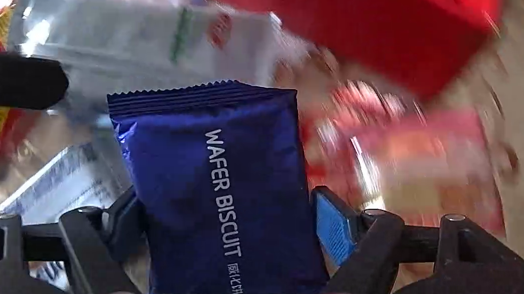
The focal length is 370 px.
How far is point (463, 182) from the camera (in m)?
0.129
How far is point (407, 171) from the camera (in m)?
0.137
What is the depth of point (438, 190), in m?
0.130
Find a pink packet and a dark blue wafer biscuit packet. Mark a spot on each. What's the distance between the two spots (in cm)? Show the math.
Pink packet: at (425, 153), depth ~ 13.8 cm
Dark blue wafer biscuit packet: at (221, 173), depth ~ 12.1 cm
Offset in the image plane ~ 8.4 cm
Depth offset = 13.8 - 12.1 = 1.7 cm
Total distance = sqrt(offset in the image plane**2 + depth offset**2) = sqrt(8.4**2 + 1.7**2) = 8.6 cm
